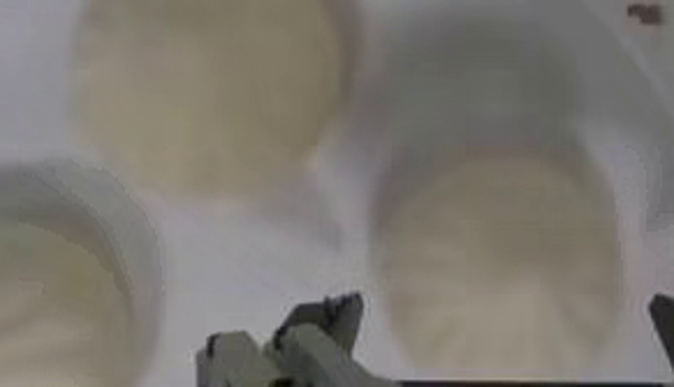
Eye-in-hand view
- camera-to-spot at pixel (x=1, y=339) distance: 8.6 in
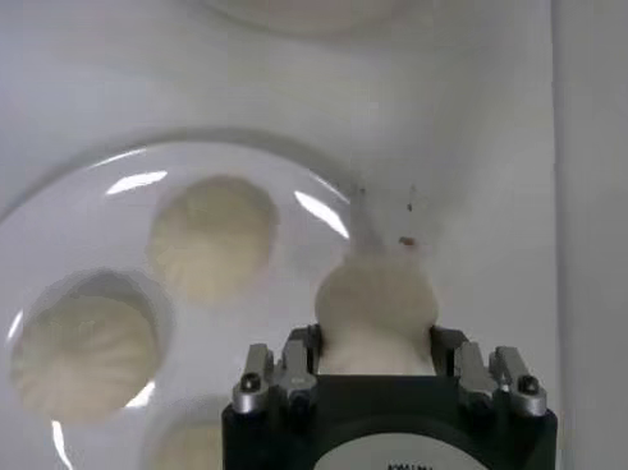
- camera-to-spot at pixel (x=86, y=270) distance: 12.4 in
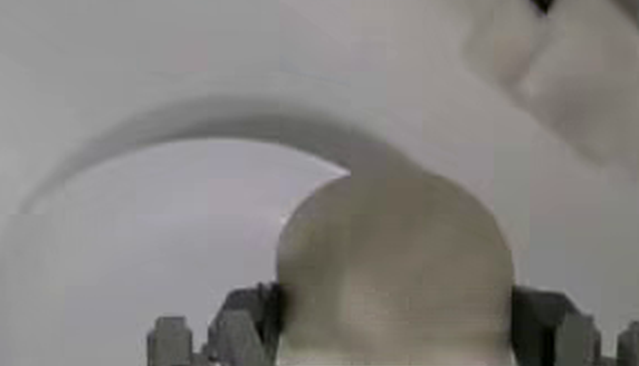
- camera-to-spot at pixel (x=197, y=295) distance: 17.4 in
